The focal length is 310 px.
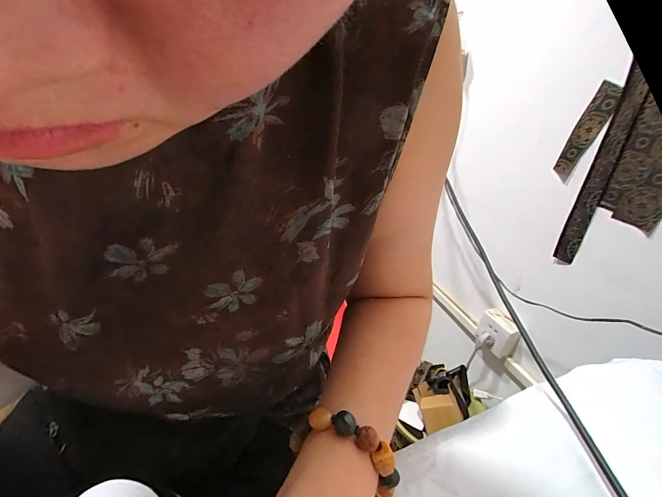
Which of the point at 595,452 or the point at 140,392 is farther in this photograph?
the point at 595,452

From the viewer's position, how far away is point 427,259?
0.313 metres

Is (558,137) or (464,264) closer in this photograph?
(558,137)

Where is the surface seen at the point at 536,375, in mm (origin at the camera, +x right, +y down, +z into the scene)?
(459, 282, 693)

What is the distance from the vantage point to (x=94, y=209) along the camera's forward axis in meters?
0.153

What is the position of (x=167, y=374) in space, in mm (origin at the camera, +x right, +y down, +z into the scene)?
(-116, 89, 220)

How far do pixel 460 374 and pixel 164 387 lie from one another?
0.864m

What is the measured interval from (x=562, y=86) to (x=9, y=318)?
94.2cm

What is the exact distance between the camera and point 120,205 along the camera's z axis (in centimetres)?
15.5

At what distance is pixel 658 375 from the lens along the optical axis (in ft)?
1.186

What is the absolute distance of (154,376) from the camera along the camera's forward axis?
220 mm

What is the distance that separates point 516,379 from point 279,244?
833 millimetres

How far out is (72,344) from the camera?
187mm

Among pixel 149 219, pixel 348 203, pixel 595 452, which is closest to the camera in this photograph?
pixel 149 219

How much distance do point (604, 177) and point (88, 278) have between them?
31.91 inches

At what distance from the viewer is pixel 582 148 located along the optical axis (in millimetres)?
631

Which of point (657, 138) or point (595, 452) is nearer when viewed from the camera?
point (595, 452)

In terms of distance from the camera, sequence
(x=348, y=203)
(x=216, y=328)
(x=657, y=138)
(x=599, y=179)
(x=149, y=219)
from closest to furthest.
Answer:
(x=149, y=219)
(x=348, y=203)
(x=216, y=328)
(x=657, y=138)
(x=599, y=179)

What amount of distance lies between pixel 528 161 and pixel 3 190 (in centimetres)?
92.2

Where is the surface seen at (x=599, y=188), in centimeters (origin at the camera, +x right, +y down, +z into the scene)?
(53.0, -11.8, 61.3)

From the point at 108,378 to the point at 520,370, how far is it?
2.788 ft

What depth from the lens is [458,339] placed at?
92.8 cm

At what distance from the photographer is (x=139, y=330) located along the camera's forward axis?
20.5 centimetres
